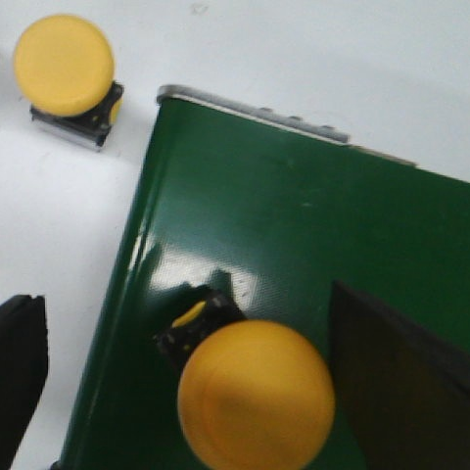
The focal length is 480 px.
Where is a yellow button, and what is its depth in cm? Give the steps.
Location: (63, 54)
Edges: (14, 65), (114, 65)
Size in the image = 114 - 14 = 100 px
Physical size: about 3.7 cm
Distance from the camera = focal length * physical size / size in the image = 480 * 3.7 / 100 = 17.8 cm
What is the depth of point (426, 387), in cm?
7.9
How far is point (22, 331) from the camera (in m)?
0.101
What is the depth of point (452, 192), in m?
0.204
